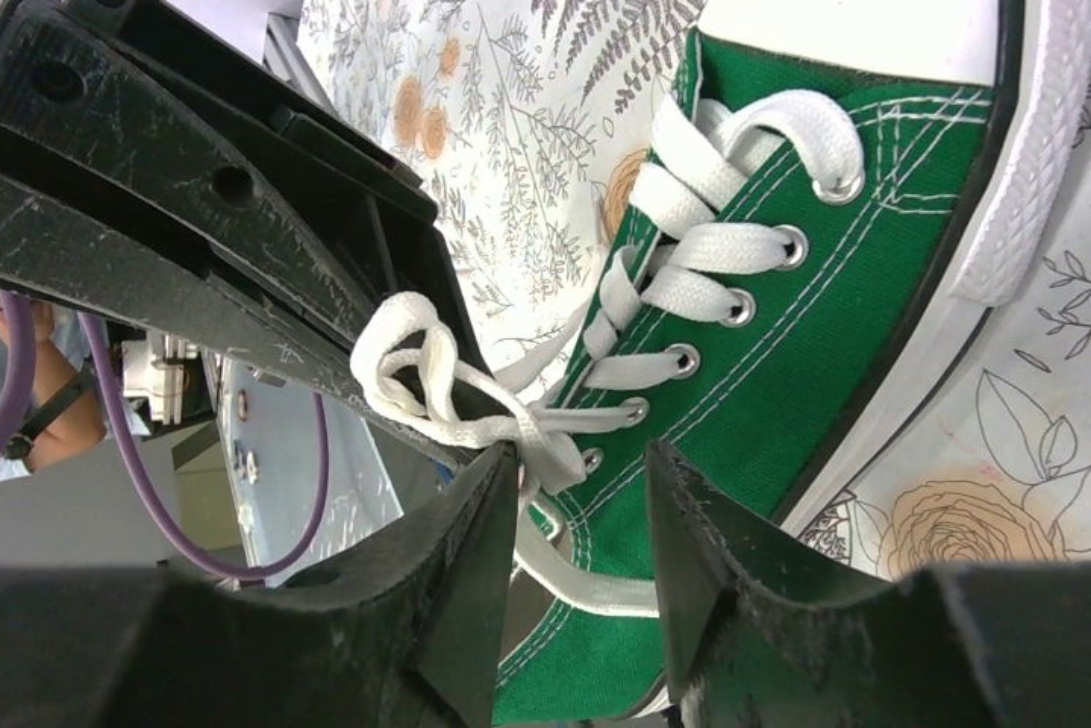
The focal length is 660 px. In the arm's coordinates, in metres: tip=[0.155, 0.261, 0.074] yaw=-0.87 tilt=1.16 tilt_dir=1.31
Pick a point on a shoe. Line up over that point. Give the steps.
Shoe: at (864, 122)
Going straight down, the gripper lands at: (579, 451)
Error right in the picture: about 0.051 m
Error up in the picture: about 0.067 m
Picture right, in the arm's axes = (cos(yaw), sin(yaw)) = (cos(-0.87), sin(-0.87)) = (0.645, -0.764)
Picture up, in the arm's axes = (-sin(yaw), cos(yaw)) = (0.764, 0.645)
Move = error right * picture right + error up * picture up = 0.051 * (0.645, -0.764) + 0.067 * (0.764, 0.645) = (0.084, 0.004) m
New position = tip + move = (0.155, 0.261) + (0.084, 0.004) = (0.239, 0.265) m
Distance to move = sqrt(0.084^2 + 0.004^2) = 0.084 m
Lined up before moving (within 0.02 m)? 0.084 >= 0.02, so no
